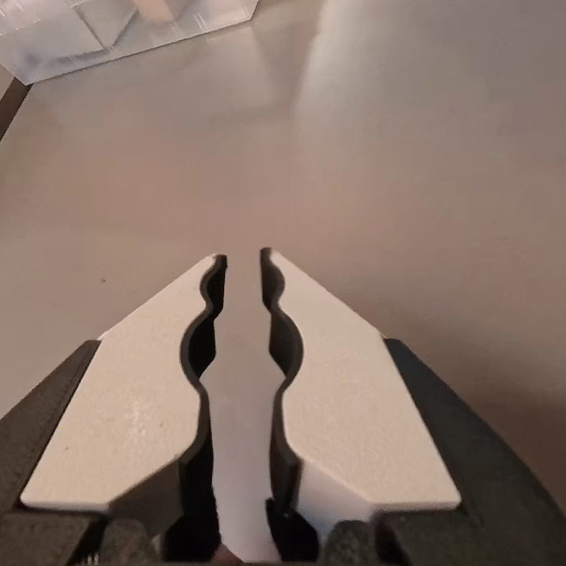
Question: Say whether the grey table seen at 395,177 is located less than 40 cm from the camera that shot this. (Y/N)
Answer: Y

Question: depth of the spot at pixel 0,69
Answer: about 48 cm

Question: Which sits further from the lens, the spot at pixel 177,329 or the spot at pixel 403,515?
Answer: the spot at pixel 177,329

